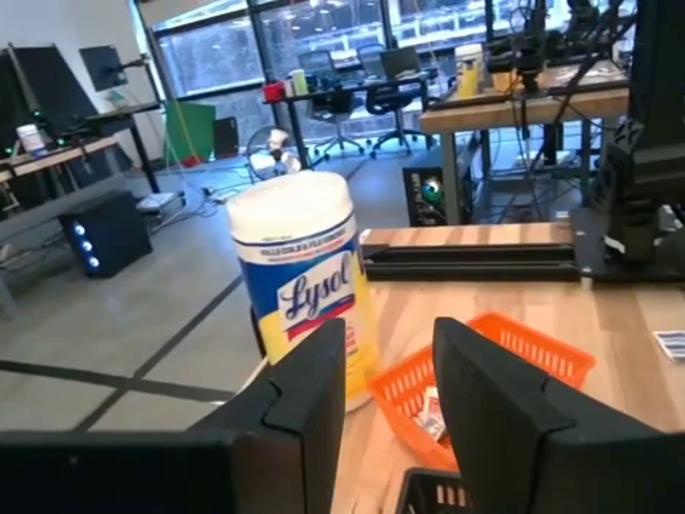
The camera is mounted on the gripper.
Tell me the distance from the camera to point [87, 157]. [m] Answer in JSON.
Answer: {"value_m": 3.60}
Depth ordering question: point [587, 227] in front of point [17, 120] relative to the camera? Answer in JSON.
Answer: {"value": true}
How far away from the viewer does point [124, 24] sit, in m? Answer in JSON.
Answer: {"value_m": 5.04}
What's the depth of point [194, 77] in this frame, in m? Answer in JSON.
Answer: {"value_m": 5.33}
Depth estimate for point [517, 59], please. [m] Answer in JSON.
Answer: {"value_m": 1.65}
